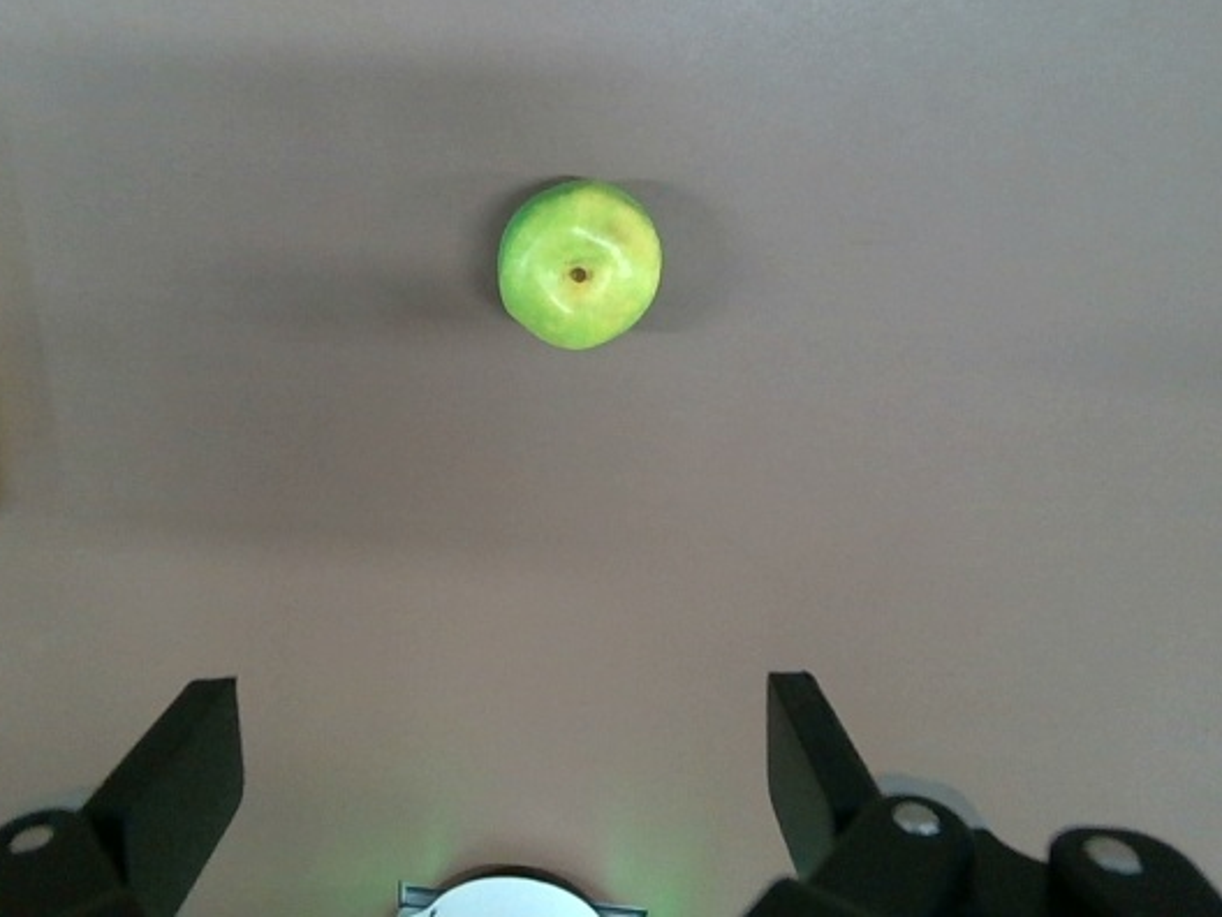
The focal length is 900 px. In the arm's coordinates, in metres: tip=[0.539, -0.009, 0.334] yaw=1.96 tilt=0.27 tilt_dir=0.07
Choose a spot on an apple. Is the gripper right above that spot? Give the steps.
Apple: at (582, 246)
Where the gripper would land: (582, 280)
Offset right in the image ≈ -0.001 m
Offset up in the image ≈ 0.016 m
Image right, in the arm's axes = (cos(yaw), sin(yaw)) = (cos(1.96), sin(1.96)) = (-0.379, 0.925)
Image up, in the arm's axes = (-sin(yaw), cos(yaw)) = (-0.925, -0.379)
Move = offset right × image right + offset up × image up = -0.001 × (-0.379, 0.925) + 0.016 × (-0.925, -0.379) = (-0.014, -0.007) m
Goal = tip + move = (0.539, -0.009) + (-0.014, -0.007) = (0.525, -0.016) m
Length of the move = √((-0.014)² + (-0.007)²) = 0.016 m
Lined up (within 0.02 m)? 0.016 < 0.02, so yes
